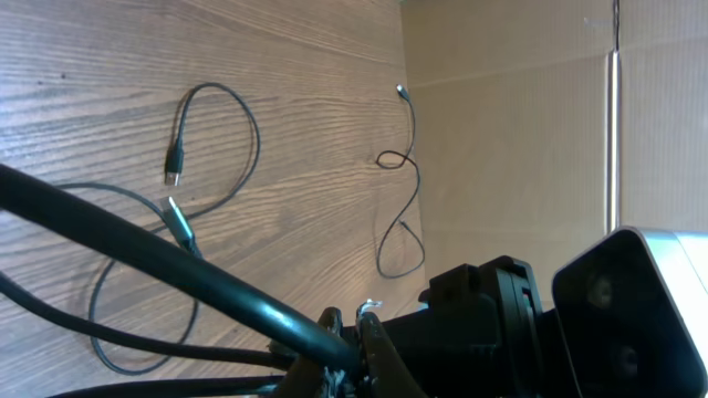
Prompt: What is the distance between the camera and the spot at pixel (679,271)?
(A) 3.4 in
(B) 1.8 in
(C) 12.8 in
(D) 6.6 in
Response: (A)

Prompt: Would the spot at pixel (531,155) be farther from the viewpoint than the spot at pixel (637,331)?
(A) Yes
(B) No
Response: (A)

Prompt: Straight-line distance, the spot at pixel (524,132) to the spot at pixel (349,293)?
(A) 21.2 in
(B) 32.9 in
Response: (A)

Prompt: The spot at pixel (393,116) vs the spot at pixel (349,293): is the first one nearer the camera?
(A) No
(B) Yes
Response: (A)

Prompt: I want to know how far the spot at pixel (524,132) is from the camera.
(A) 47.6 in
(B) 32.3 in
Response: (B)

